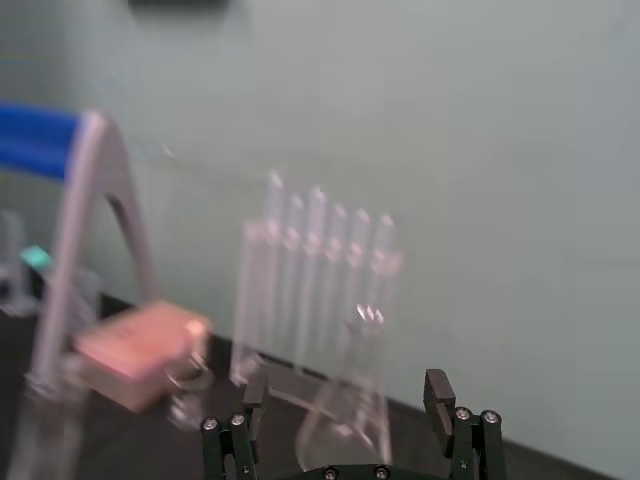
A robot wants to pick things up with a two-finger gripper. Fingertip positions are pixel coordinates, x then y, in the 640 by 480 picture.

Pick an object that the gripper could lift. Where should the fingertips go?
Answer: [[155, 401], [219, 396]]

